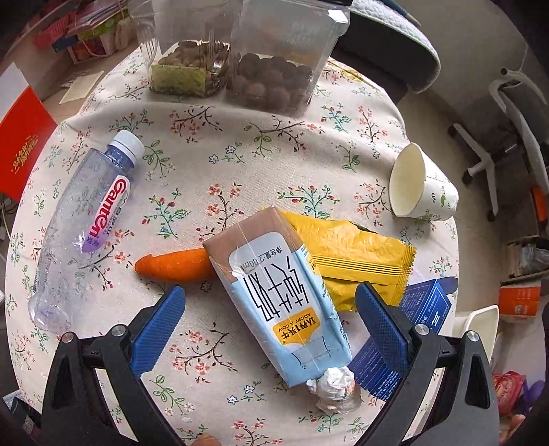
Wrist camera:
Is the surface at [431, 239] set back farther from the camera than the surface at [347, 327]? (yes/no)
Yes.
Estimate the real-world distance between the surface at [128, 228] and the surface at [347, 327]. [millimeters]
~209 millimeters.
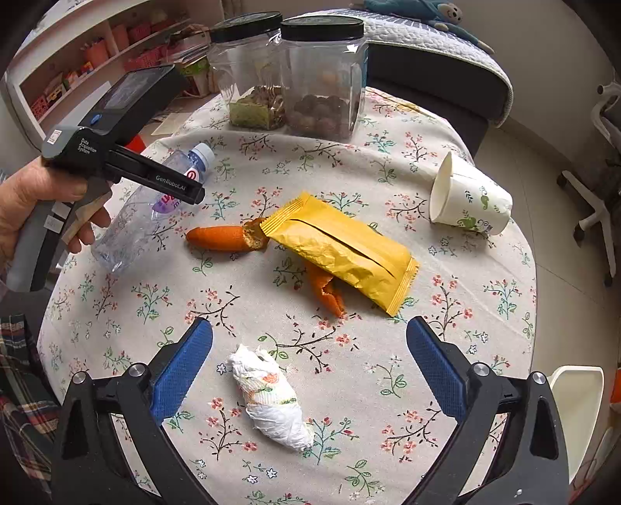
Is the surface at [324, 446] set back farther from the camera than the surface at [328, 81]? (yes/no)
No.
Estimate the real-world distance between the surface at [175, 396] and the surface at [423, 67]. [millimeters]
~587 millimeters.
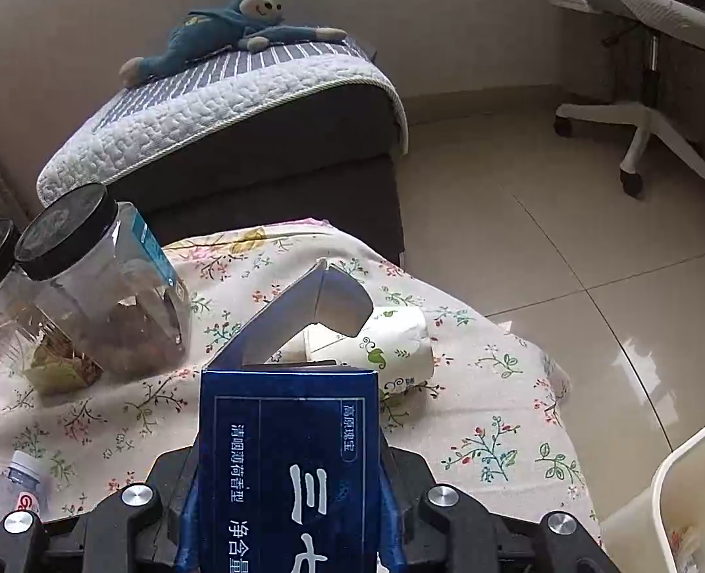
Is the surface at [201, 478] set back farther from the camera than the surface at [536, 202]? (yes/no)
No.
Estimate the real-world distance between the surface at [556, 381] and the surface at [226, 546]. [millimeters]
~386 millimeters.
